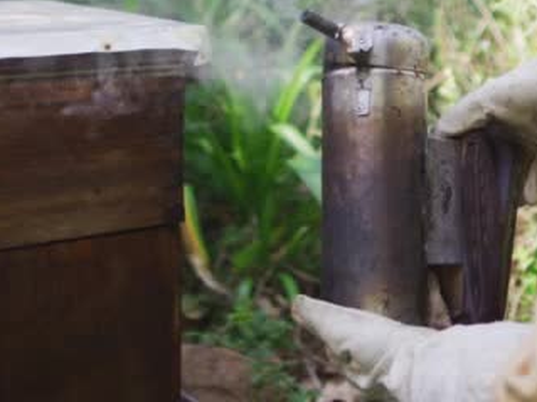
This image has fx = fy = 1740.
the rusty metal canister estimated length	0.24 meters
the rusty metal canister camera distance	1.42 meters
